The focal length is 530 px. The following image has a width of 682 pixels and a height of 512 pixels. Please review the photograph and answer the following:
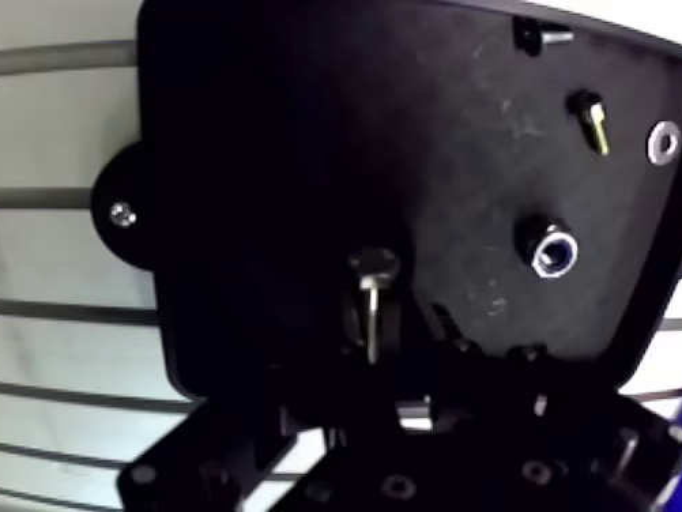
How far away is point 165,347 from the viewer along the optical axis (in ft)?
0.572

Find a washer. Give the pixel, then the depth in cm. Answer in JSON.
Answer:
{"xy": [664, 140], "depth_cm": 16.6}

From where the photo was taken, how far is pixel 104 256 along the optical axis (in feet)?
0.573

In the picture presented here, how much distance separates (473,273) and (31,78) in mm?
166

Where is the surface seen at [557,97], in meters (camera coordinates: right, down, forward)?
(0.072, -0.052, 0.156)

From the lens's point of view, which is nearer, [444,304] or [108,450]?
[444,304]

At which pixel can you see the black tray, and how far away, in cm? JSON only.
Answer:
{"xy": [257, 164], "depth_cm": 15.9}

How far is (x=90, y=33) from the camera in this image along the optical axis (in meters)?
0.134

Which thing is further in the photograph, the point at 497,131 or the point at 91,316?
the point at 91,316

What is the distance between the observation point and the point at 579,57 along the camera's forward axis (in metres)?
0.149

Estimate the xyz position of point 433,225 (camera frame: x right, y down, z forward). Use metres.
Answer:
(0.031, -0.010, 0.176)

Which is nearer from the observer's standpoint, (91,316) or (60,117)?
(60,117)

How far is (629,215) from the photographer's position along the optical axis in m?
0.181

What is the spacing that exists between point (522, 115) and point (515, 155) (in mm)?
14

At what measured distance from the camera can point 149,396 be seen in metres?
0.211

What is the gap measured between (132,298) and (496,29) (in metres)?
0.157

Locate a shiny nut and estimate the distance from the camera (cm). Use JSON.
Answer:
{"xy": [556, 252], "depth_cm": 17.7}

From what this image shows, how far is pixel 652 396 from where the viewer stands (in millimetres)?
248

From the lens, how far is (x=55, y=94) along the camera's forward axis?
0.143 metres

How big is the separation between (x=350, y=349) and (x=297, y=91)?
0.248ft
